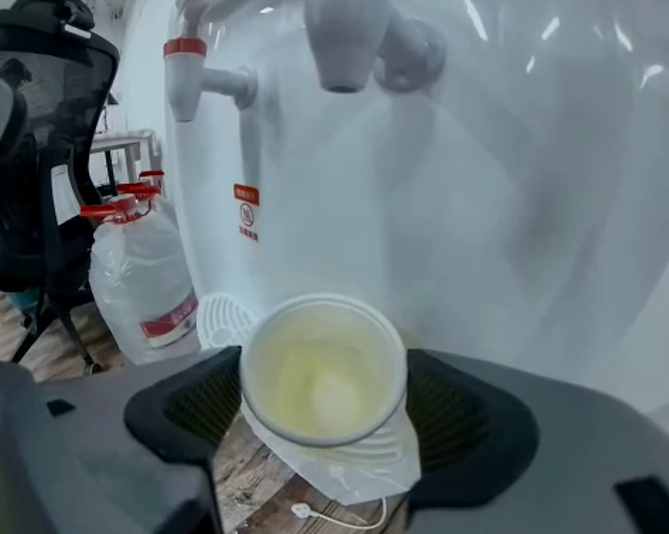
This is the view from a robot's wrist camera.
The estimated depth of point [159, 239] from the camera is 0.391 m.
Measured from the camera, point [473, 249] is 0.070 m away.
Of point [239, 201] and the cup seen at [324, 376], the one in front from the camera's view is the cup seen at [324, 376].
